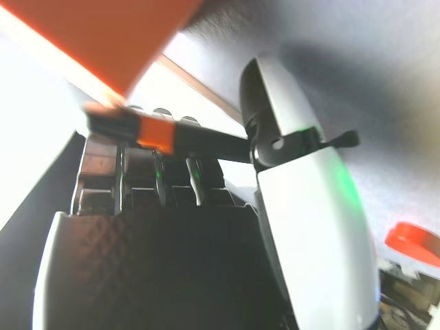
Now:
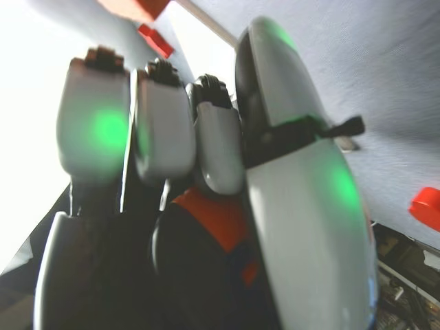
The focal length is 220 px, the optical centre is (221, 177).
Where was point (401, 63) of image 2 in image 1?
[408, 131]
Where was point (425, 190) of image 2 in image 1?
[401, 225]
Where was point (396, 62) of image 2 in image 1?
[403, 129]
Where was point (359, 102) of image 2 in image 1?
[348, 155]
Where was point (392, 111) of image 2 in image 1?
[384, 165]
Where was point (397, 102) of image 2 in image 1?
[391, 159]
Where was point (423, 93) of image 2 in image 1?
[424, 156]
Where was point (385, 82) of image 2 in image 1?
[384, 143]
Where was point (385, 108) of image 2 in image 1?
[376, 162]
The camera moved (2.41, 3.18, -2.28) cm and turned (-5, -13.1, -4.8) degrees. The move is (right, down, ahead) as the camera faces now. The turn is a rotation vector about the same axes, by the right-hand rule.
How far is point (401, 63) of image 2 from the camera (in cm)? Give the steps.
Match in image 1: (408, 131)
Lens distortion: too large to triangulate
Depth ≈ 9.4 cm
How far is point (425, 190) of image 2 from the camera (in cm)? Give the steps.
Match in image 1: (401, 225)
Lens distortion: too large to triangulate
Depth ≈ 17.0 cm
